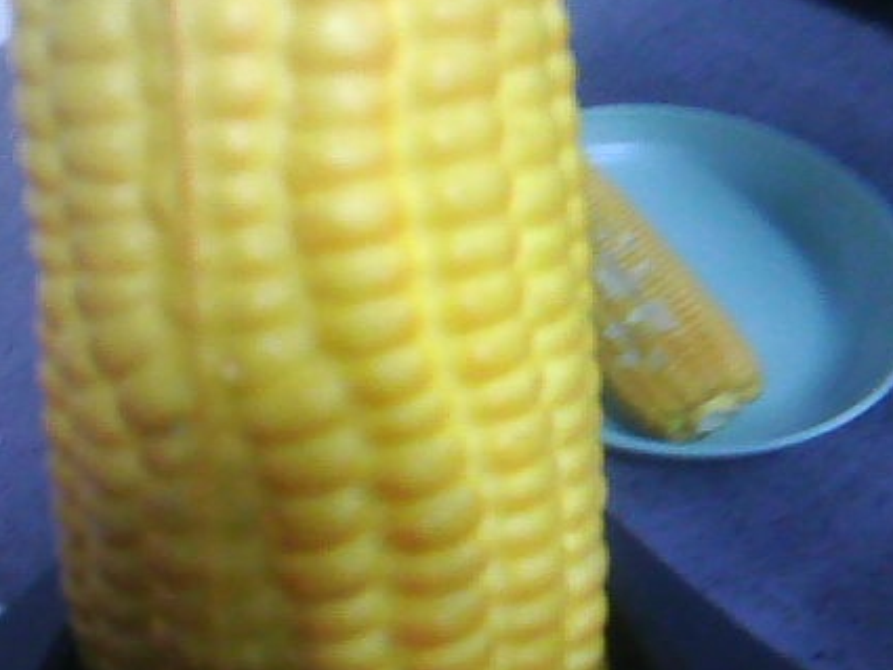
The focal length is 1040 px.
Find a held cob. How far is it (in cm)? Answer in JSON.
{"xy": [312, 377], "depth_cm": 7.7}
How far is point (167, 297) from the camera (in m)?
0.077
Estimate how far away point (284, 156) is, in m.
0.074
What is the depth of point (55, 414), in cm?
8.8
